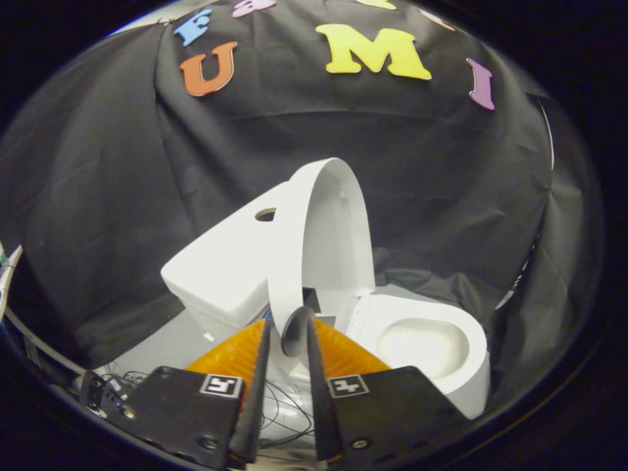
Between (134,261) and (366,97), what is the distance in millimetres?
1320

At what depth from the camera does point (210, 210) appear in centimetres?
96.1

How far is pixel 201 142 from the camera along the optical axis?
29.51 inches

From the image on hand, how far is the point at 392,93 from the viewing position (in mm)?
539

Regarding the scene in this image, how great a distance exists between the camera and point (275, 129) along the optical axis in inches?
28.44

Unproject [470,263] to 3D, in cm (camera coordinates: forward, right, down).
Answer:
(84.5, 81.2, 15.6)

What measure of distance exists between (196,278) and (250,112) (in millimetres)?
787

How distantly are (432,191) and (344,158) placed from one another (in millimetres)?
401

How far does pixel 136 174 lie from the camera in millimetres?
643

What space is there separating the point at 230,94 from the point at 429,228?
109.9 centimetres

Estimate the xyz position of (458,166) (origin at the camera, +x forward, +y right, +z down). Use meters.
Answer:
(0.658, 0.596, -0.319)

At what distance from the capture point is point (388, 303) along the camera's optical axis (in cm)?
48.3

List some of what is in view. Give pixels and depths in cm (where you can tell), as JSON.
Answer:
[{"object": "bowl", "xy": [425, 341]}, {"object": "pale worktop", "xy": [156, 353], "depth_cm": 74.5}, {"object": "white ceramic cistern", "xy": [222, 267], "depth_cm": 22.2}]

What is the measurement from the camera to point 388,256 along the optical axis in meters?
1.05

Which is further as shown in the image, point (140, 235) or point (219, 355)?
point (140, 235)

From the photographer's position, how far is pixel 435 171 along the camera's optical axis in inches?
27.93

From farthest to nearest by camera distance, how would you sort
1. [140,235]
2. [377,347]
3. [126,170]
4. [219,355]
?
1. [140,235]
2. [126,170]
3. [377,347]
4. [219,355]
